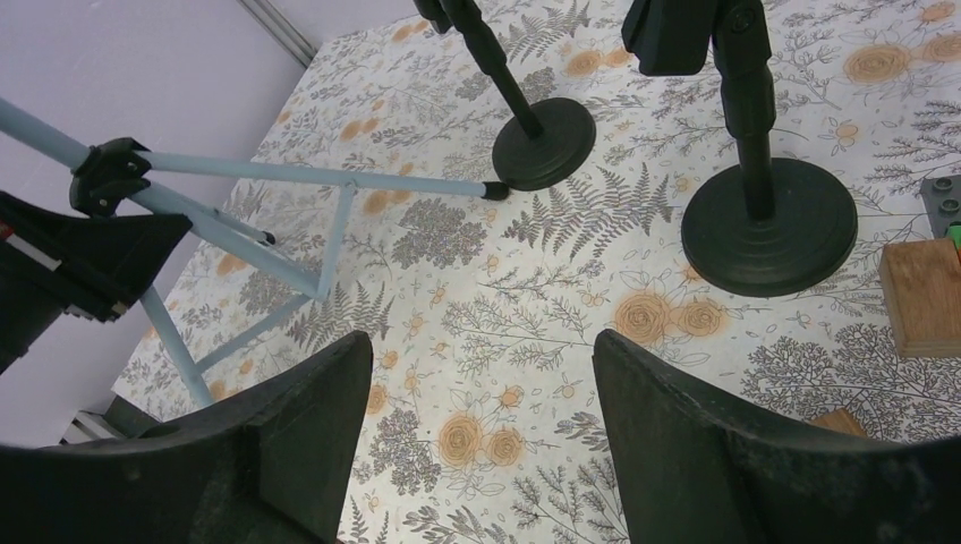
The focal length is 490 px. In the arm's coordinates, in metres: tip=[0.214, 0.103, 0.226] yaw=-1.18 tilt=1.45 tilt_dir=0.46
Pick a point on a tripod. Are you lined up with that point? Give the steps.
Tripod: pixel (108, 167)
Spot straight below the gripper: (658, 466)
Error right in the picture ≈ -0.285 m
Error up in the picture ≈ 0.183 m
Picture right, in the arm's axes = (cos(yaw), sin(yaw)) = (cos(-1.18), sin(-1.18)) = (0.381, -0.925)
Picture up, in the arm's axes = (-sin(yaw), cos(yaw)) = (0.925, 0.381)
Move = error right × picture right + error up × picture up = -0.285 × (0.381, -0.925) + 0.183 × (0.925, 0.381) = (0.061, 0.333) m
New position = tip + move = (0.214, 0.103) + (0.061, 0.333) = (0.275, 0.436) m
Length of the move = √(0.061² + 0.333²) = 0.339 m
Lined up (within 0.02 m)? 0.339 ≥ 0.02, so no
